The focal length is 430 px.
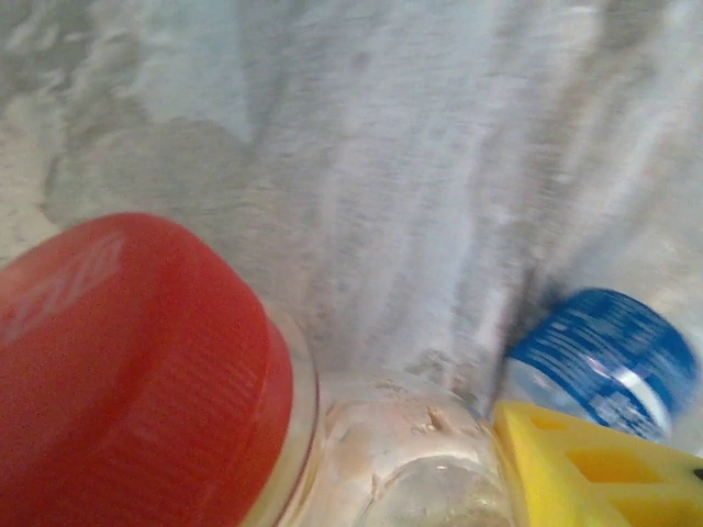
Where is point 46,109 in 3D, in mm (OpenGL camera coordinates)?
(-54, 27, -75)

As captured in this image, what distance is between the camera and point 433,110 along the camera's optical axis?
0.12 metres

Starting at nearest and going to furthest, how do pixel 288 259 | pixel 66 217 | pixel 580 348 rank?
pixel 66 217
pixel 288 259
pixel 580 348

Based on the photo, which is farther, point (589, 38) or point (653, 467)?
point (589, 38)

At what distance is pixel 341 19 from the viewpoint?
0.10m

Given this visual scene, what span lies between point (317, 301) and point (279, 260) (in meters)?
0.02

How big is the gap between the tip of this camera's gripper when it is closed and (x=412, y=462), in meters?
0.02

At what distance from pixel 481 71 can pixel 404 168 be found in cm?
3.5

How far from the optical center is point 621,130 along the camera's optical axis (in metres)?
0.17

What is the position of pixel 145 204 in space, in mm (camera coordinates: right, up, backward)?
(-44, 12, -90)

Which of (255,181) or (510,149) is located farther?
(510,149)

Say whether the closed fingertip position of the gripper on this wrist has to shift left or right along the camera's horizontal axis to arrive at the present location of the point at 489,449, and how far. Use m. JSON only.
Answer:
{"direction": "right", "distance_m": 0.022}

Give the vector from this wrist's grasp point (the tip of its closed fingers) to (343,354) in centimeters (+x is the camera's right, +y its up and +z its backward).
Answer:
(-0.6, 0.5, -4.9)

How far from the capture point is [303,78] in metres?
0.10

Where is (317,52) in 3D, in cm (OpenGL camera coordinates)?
(-0.9, 4.7, -9.6)

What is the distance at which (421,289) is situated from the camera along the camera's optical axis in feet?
0.49

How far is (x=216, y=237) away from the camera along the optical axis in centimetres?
10.1

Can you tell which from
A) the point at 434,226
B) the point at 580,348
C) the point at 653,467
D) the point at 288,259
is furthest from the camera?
the point at 580,348

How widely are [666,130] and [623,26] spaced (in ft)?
0.23

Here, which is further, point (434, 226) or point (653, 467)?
point (434, 226)

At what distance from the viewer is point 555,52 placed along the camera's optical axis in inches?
5.29

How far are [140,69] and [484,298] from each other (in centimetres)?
13.9

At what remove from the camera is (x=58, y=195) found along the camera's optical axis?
0.08 metres

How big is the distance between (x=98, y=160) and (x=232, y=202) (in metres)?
0.03

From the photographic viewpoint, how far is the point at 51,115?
0.07m

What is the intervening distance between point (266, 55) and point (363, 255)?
6.0 centimetres

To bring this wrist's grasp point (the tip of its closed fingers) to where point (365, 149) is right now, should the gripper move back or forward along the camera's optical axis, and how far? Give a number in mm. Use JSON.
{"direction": "forward", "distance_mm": 20}
